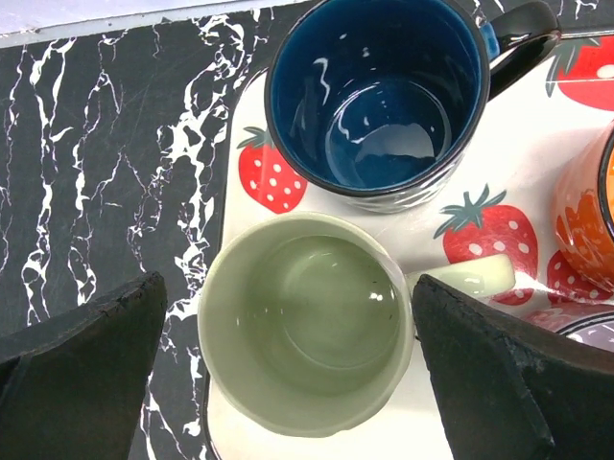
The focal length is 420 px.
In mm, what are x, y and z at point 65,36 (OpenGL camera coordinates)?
(-200, 160, -336)

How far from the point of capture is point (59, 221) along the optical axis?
1.032 feet

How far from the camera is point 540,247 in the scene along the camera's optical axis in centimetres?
21.9

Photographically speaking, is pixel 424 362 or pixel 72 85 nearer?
pixel 424 362

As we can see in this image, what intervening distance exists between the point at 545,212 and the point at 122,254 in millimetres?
271

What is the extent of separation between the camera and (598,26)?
217mm

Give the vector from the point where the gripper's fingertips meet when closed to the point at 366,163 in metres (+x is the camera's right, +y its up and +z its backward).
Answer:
(0.040, 0.057, -0.089)

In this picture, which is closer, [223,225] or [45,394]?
[45,394]

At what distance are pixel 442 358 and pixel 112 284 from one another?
9.89 inches

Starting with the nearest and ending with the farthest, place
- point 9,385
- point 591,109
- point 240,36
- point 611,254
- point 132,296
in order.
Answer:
point 9,385
point 132,296
point 611,254
point 591,109
point 240,36

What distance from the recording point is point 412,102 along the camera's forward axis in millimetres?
222

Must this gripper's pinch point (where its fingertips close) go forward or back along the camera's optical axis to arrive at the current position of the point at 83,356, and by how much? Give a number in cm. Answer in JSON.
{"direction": "back", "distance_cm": 5.9}

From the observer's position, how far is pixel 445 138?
0.222m

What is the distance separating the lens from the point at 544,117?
0.732 feet

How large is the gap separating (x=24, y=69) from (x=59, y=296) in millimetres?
196

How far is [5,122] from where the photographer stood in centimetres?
34.1

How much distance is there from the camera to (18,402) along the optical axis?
0.068 m

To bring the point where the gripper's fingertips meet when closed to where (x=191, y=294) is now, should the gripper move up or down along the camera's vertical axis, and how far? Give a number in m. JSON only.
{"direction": "down", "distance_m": 0.024}

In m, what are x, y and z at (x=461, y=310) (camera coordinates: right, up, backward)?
(0.040, -0.021, -0.108)

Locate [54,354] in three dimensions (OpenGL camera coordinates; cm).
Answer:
(-4.9, -2.4, -7.9)

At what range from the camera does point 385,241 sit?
0.241 meters

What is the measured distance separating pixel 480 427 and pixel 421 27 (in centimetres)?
15.1

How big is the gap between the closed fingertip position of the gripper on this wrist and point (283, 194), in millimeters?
120

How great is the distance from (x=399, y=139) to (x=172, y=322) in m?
0.188

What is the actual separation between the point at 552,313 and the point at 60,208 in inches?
13.09

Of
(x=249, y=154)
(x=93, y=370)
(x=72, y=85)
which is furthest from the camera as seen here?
(x=72, y=85)

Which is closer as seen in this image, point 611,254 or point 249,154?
point 611,254
